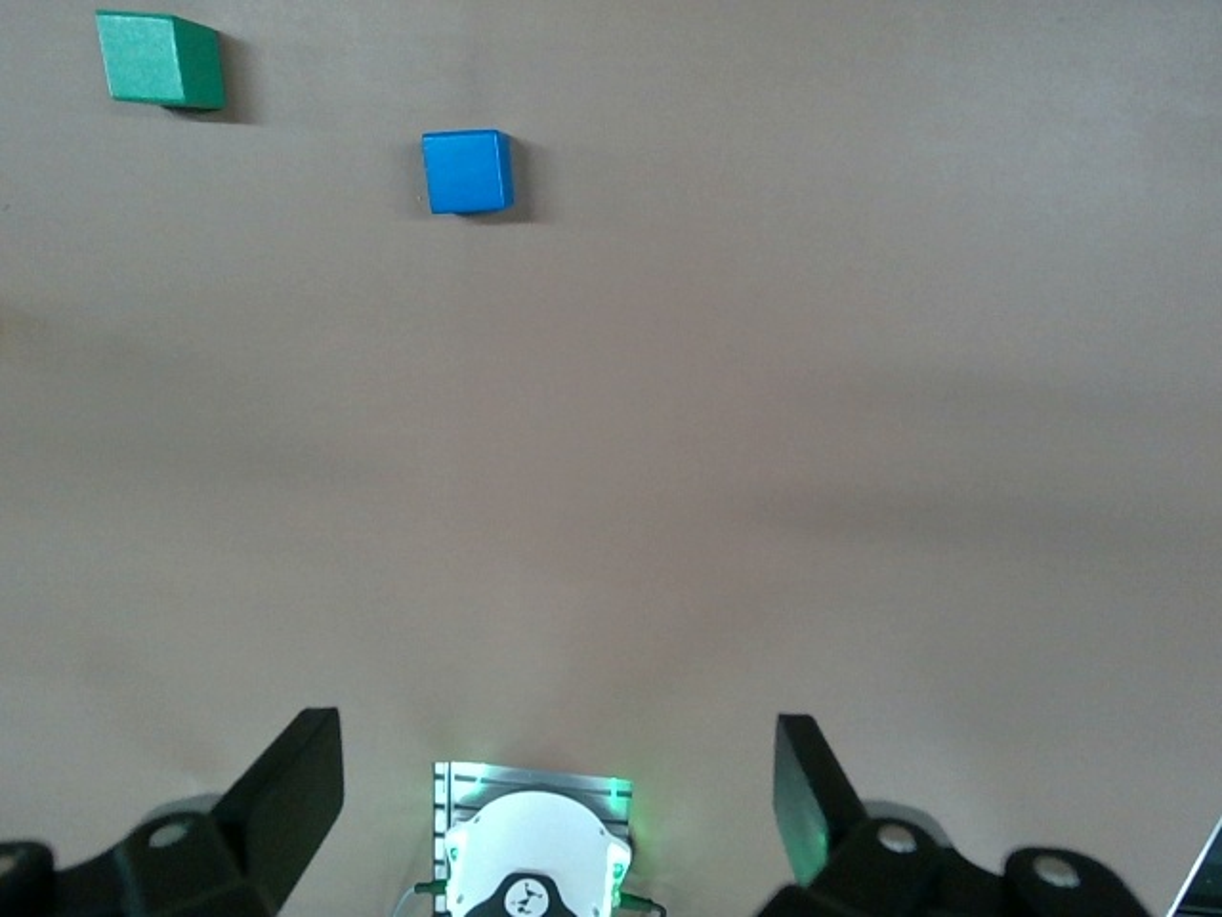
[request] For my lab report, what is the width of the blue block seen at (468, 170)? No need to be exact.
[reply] 5 centimetres.
